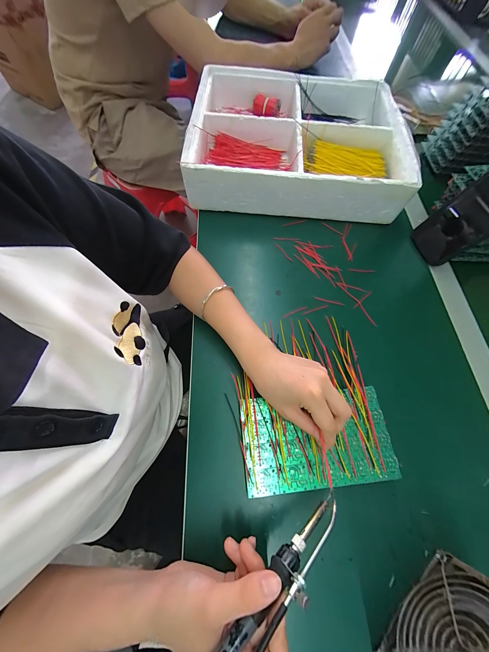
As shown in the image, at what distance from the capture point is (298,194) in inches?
14.91

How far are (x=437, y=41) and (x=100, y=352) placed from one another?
5.357 feet

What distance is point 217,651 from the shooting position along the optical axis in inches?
6.47

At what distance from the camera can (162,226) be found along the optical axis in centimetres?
29.6

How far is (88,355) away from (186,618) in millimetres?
218

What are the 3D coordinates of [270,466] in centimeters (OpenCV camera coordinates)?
(2.9, 15.9, 26.0)

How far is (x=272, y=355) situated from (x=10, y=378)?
8.55 inches

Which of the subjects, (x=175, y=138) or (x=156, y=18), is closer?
(x=156, y=18)

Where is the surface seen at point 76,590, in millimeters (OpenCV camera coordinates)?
(-160, 252, 218)

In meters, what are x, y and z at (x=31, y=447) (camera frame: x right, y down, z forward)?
(-0.146, 0.083, 0.157)

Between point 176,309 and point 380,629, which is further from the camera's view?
point 176,309

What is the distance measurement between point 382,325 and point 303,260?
0.167 metres

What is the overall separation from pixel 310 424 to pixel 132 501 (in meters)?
0.344

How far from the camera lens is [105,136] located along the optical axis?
70.0 centimetres

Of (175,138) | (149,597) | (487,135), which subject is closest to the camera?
(149,597)

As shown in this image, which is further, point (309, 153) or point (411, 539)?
point (309, 153)

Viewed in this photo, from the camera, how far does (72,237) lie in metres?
0.192

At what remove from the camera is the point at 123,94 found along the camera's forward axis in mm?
678

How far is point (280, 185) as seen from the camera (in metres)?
0.365

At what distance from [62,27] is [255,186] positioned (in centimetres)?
72.8

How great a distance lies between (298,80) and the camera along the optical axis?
19.08 inches

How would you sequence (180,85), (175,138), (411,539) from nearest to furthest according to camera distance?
(411,539) < (175,138) < (180,85)

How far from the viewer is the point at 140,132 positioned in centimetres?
70.3
